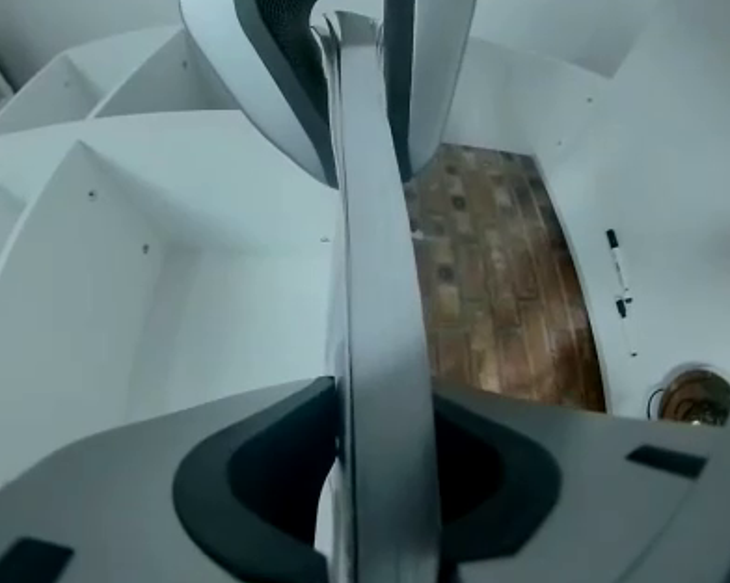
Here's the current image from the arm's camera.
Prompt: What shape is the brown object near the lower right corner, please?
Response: It looks round.

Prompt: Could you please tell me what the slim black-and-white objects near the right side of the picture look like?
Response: They look like pens or markers.

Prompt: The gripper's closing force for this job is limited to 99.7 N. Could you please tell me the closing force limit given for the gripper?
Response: The closing force limit is 99.7 N.

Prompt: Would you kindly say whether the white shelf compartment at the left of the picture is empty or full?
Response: The white compartment at the left looks empty.

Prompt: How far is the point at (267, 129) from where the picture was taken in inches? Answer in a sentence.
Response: The camera is separated from the point at (267, 129) by 3.2 inches.

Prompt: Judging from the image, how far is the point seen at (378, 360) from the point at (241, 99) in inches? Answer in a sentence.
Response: A string stretched from the point seen at (378, 360) to the point at (241, 99) would measure 3.7 inches.

